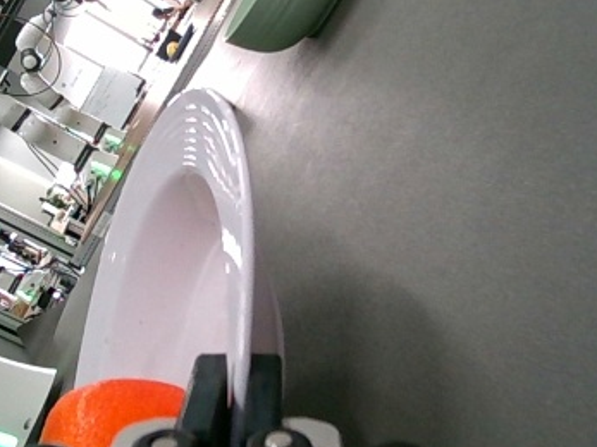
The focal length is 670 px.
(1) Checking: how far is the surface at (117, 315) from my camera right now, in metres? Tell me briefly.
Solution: The depth of the surface at (117, 315) is 0.278 m.
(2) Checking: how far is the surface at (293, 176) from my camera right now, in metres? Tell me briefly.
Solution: The depth of the surface at (293, 176) is 0.376 m.
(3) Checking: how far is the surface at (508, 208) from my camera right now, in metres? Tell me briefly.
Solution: The depth of the surface at (508, 208) is 0.181 m.
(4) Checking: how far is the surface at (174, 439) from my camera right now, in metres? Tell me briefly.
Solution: The depth of the surface at (174, 439) is 0.121 m.
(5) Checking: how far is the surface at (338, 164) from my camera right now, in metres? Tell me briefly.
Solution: The depth of the surface at (338, 164) is 0.320 m.
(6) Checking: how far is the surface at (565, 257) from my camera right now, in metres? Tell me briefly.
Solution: The depth of the surface at (565, 257) is 0.153 m.
